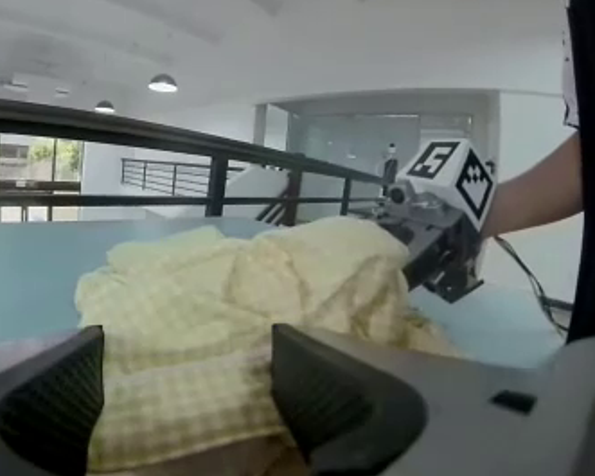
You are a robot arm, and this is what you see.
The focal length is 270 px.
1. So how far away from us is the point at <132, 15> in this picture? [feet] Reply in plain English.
The point at <132, 15> sits 10.5 feet from the camera.
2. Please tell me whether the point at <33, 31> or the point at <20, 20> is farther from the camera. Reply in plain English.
Of the point at <33, 31> and the point at <20, 20>, the more remote from the camera is the point at <33, 31>.
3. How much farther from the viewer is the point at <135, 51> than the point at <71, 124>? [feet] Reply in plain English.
The point at <135, 51> is farther from the camera than the point at <71, 124> by 12.8 feet.
